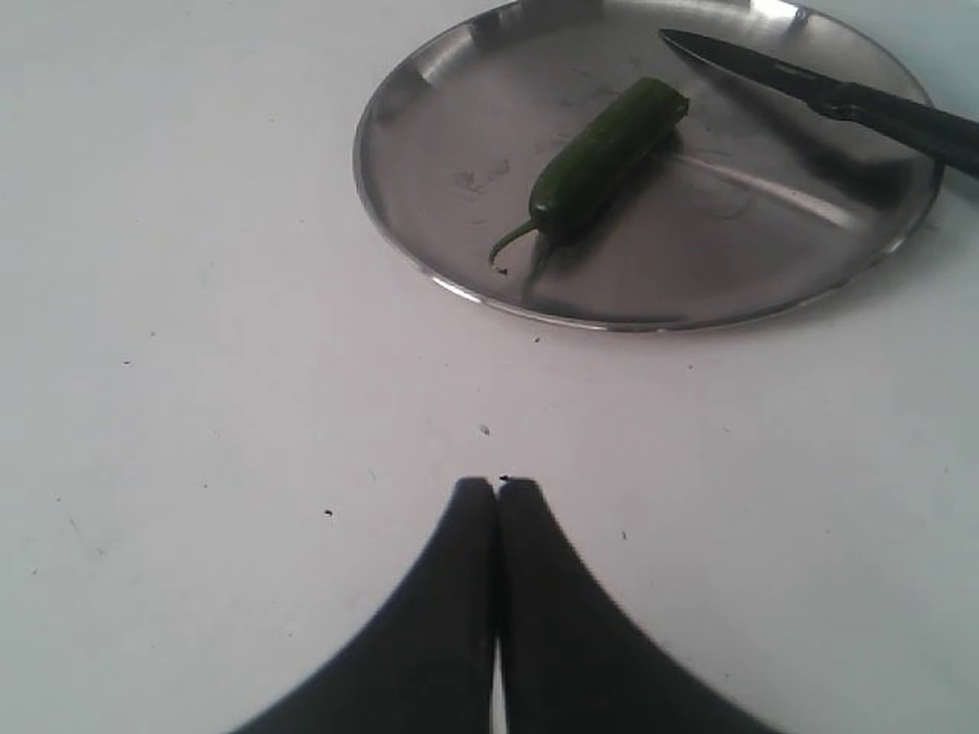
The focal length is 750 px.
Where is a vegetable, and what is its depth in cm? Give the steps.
Pixel: (578, 182)
Edge pixels: (558, 155), (610, 200)
Size in the image = sqrt((610 - 558)^2 + (200 - 155)^2) = 69 px
Actual size: about 3.1 cm
Depth = focal length * actual size / size in the image = 750 * 3.1 / 69 = 33.7 cm
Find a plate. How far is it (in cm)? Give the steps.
Pixel: (770, 202)
Edge pixels: (355, 165), (939, 165)
Size in the image = 939 - 355 = 584 px
Actual size: about 25.8 cm
Depth = focal length * actual size / size in the image = 750 * 25.8 / 584 = 33.1 cm
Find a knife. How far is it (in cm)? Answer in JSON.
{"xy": [943, 136], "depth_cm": 30.2}
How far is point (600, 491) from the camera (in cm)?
24.5
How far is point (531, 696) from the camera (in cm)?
6.5
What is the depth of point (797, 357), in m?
0.277
